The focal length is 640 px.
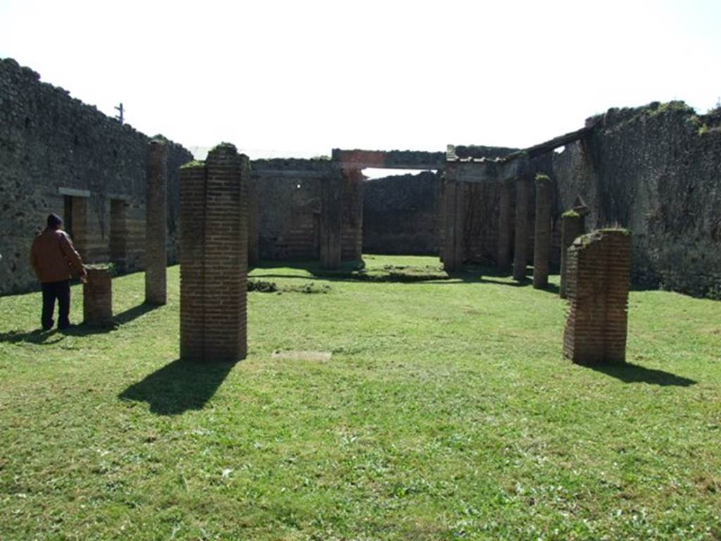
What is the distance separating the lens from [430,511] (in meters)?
3.64

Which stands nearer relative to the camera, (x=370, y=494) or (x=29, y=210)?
(x=370, y=494)

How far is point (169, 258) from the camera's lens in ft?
73.7

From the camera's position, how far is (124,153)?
18500 millimetres

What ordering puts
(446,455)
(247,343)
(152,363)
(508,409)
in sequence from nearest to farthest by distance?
1. (446,455)
2. (508,409)
3. (152,363)
4. (247,343)

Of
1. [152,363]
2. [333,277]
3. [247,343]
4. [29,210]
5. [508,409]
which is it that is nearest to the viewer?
[508,409]

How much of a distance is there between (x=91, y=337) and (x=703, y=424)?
7.21 meters

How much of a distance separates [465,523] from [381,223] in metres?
29.7

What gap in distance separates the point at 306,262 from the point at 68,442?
21799mm

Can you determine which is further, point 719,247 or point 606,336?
point 719,247

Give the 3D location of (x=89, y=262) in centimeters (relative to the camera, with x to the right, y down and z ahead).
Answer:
(-689, -21, 1631)

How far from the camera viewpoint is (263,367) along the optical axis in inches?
267

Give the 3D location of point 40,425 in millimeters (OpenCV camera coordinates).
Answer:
(-2374, 1146, 4770)

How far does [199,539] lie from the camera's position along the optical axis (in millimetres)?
3340

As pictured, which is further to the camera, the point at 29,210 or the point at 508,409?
the point at 29,210

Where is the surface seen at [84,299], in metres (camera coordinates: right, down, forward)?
(-4.07, 0.43, 9.46)

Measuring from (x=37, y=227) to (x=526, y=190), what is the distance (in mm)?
13884

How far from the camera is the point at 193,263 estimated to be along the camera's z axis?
7.02m

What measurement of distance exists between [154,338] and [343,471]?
5363mm

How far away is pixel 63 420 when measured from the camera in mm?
4875

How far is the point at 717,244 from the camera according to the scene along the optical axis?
15.1 metres

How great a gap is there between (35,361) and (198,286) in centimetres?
197

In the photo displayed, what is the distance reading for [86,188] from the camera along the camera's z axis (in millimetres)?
16016
